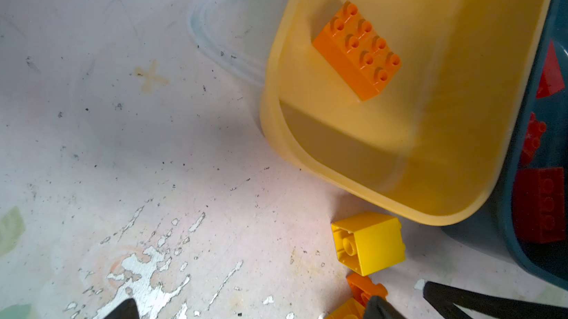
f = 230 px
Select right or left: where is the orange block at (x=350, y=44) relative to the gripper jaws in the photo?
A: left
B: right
B
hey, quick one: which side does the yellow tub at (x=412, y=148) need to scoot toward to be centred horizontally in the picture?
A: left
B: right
A
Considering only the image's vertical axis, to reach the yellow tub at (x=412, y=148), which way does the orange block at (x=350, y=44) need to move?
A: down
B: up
A
